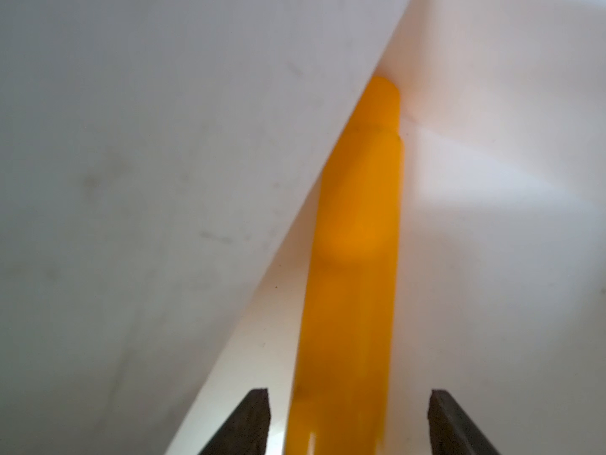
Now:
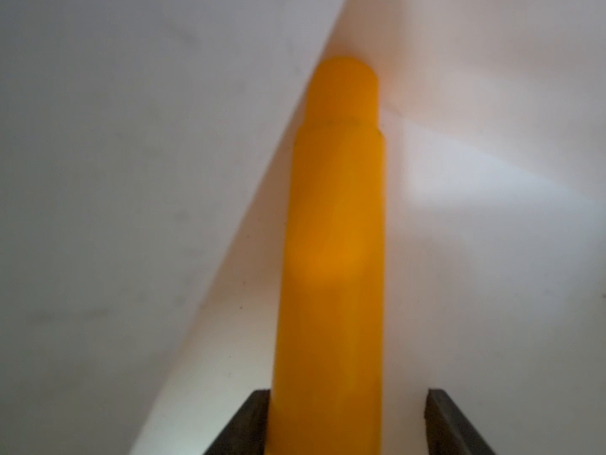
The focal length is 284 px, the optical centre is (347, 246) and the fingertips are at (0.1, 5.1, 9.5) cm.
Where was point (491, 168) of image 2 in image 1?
[501, 173]
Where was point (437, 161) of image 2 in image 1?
[451, 161]
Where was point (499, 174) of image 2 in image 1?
[508, 179]
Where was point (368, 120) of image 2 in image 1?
[390, 127]
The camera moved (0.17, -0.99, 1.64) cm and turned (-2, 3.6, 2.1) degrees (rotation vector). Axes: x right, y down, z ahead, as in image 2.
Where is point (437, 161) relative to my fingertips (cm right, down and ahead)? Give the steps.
In image 1: (451, 161)
Lens distortion: small
With the camera's turn undone = (451, 161) rotated by (2, -3.6, -2.1) degrees = (429, 149)
Disparity in y = 149 − 161 = -12 px
Pixels from centre = 149 − 246 = -97 px
Depth = (focal length × move down − pixels from centre × move ahead) / disparity = (284 × (-0.99) − (-97) × 1.64) / (-12) = (-281.16 − (-159.08)) / (-12) = -122.08 / (-12) = 10.2 cm
Right of the camera ≈ 3.2 cm
Down from the camera ≈ -2.8 cm
From the fingertips = (right, down, depth) − fingertips = (3.2, -2.8, 10.2) − (0.1, 5.1, 9.5) = (3.1, -7.9, 0.7) cm
Between the fingers? no
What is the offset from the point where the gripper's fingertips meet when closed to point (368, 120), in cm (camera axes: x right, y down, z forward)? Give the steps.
In image 1: (390, 127)
Lens distortion: small
With the camera's turn undone = (390, 127) rotated by (2, -3.6, -2.1) degrees = (368, 115)
Disparity in y = 115 − 120 = -5 px, too small to triangulate
Depth by eye ≈ 8.7 cm
Right of the camera ≈ 0.6 cm
Down from the camera ≈ -3.6 cm
From the fingertips = (right, down, depth) − fingertips = (0.6, -3.6, 8.7) − (0.1, 5.1, 9.5) = (0.5, -8.7, -0.8) cm
Between the fingers? no
